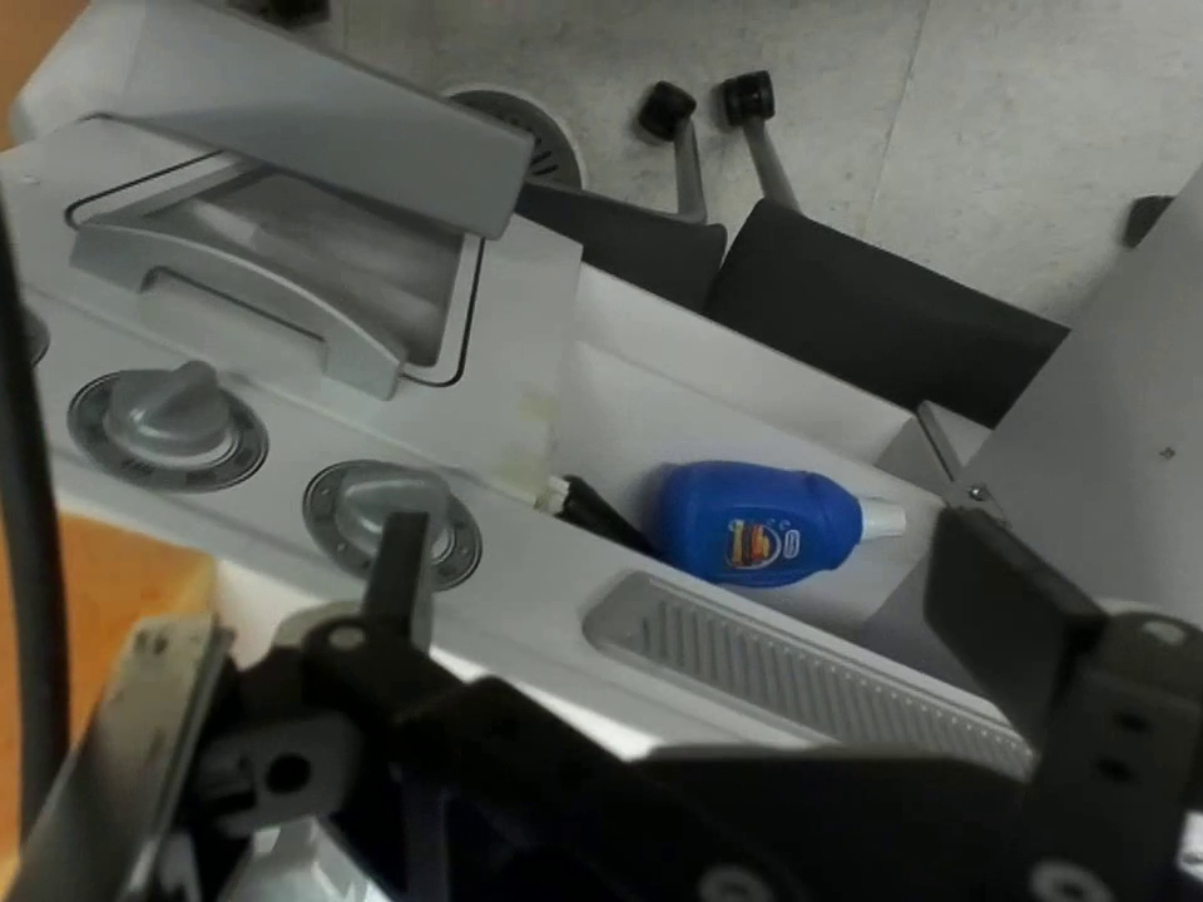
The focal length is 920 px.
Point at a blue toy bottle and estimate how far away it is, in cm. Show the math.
Pixel: (753, 525)
Edges: (646, 512), (861, 541)
Span in the image = sqrt((861 - 646)**2 + (541 - 512)**2) = 217 px
Real span ~ 11.6 cm
Distance = focal length * real span / span in the image = 920 * 11.6 / 217 = 49.2 cm
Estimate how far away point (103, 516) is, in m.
0.246
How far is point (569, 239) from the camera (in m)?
0.585
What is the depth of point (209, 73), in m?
0.424
